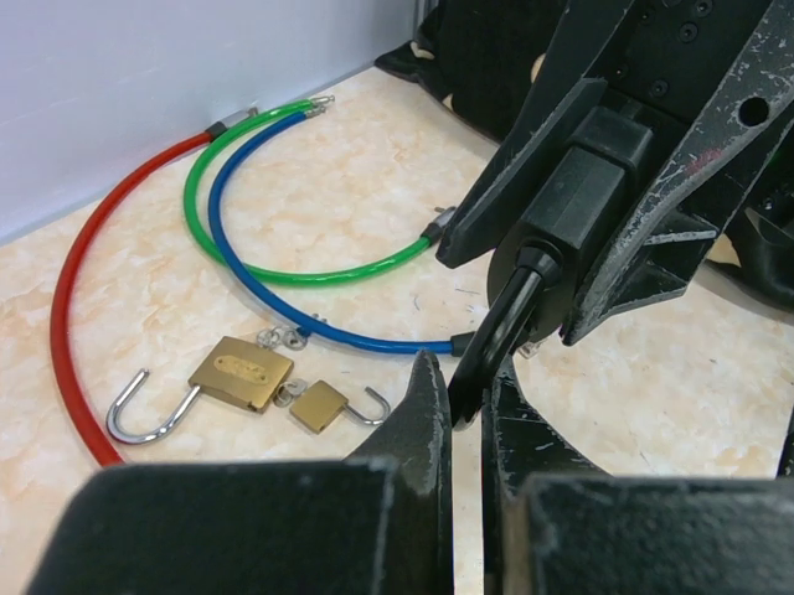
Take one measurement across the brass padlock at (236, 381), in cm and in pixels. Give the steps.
Actual size ≈ 5.1 cm
Edges: (228, 402), (253, 345)
Size in pixels = √((253 - 228)² + (402 - 345)²) = 62 px
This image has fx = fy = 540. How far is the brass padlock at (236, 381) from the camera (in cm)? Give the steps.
Depth = focal length · actual size / size in pixels = 540 · 5.1 / 62 = 44.4 cm
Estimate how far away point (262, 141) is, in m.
0.661
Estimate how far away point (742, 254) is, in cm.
59.2
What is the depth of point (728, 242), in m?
0.597
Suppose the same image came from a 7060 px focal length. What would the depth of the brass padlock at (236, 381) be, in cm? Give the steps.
Depth = focal length · actual size / size in pixels = 7060 · 5.1 / 62 = 580.7 cm
